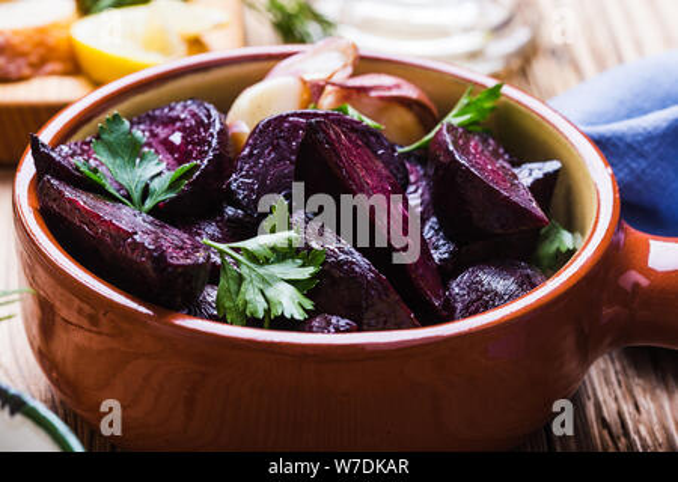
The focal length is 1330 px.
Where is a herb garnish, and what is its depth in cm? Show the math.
Position in the image: (267, 274)
Edges: (219, 315), (300, 240)
Apparent span = √((300 − 219)² + (315 − 240)²) = 110 px
Physical span ≈ 2.7 cm
Depth = focal length × physical span / apparent span = 1330 × 2.7 / 110 = 32.6 cm
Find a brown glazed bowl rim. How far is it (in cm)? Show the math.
Position in the image: (308, 339)
Edges: (14, 204), (610, 235)
Apparent span = √((610 − 14)² + (235 − 204)²) = 597 px
Physical span ≈ 14.9 cm
Depth = focal length × physical span / apparent span = 1330 × 14.9 / 597 = 33.2 cm
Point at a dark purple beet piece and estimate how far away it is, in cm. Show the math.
Position in the image: (171, 146)
Edges: (35, 158), (228, 152)
Apparent span = √((228 − 35)² + (158 − 152)²) = 193 px
Physical span ≈ 5.3 cm
Depth = focal length × physical span / apparent span = 1330 × 5.3 / 193 = 36.5 cm
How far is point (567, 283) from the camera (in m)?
0.328
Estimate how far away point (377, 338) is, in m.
0.308
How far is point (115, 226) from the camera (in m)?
0.318
